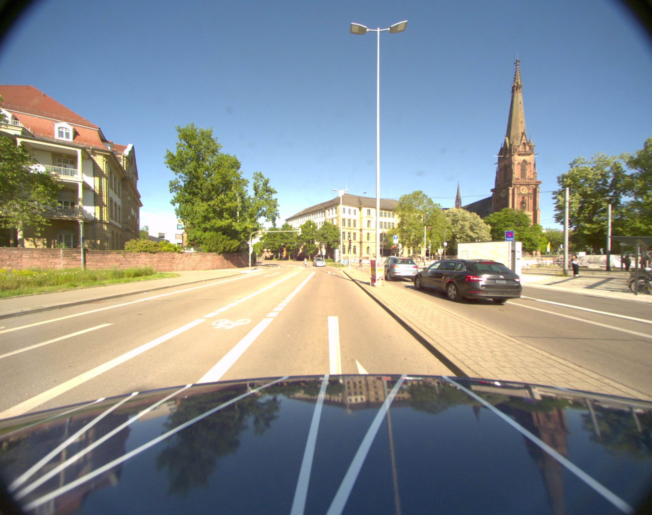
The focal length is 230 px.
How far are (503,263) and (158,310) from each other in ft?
70.3

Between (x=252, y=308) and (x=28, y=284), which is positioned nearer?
(x=252, y=308)

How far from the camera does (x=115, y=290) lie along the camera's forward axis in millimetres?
12084

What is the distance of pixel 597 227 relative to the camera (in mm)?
37972

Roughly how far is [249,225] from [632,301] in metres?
33.1

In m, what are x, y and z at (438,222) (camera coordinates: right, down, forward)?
(29.49, -9.91, 60.96)

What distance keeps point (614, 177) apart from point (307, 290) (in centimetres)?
6095

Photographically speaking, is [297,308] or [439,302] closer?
[297,308]

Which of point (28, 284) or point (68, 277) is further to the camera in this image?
point (68, 277)

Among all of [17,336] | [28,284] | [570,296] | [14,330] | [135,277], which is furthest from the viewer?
[135,277]

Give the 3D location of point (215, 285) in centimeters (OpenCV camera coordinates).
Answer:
(-753, 168, 1542)

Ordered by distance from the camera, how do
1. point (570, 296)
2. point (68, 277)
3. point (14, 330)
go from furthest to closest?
point (68, 277) → point (570, 296) → point (14, 330)

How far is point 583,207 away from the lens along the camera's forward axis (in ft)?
133

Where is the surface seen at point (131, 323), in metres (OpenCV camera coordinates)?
(-5.46, 1.76, 6.39)

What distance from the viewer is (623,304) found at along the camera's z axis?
8.31 meters

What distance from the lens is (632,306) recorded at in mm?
7943

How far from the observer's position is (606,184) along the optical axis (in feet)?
143

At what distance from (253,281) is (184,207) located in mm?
25801

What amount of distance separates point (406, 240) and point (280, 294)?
58.6m

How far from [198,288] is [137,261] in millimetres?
14493

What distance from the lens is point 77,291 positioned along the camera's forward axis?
1124 centimetres

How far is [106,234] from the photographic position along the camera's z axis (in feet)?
98.6

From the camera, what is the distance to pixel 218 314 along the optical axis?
7156mm
